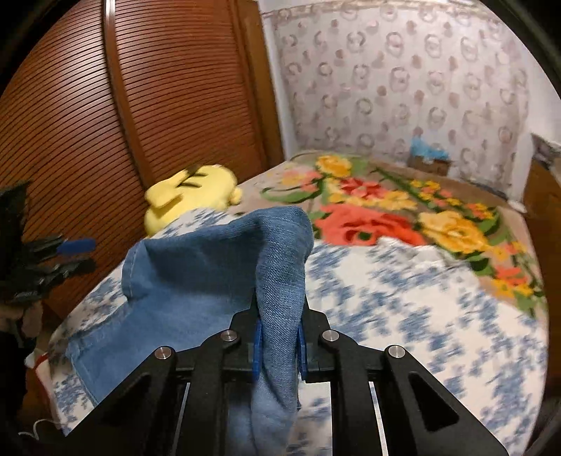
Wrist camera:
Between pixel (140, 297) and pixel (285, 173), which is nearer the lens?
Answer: pixel (140, 297)
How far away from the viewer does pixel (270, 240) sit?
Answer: ~4.4 in
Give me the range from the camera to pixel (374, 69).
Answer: ~46.4 in
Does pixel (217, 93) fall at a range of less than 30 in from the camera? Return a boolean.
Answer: false
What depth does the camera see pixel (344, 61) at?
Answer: ~49.5 in
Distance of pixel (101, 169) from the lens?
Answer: ~24.1 in
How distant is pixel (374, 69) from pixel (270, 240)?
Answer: ~72.3 in
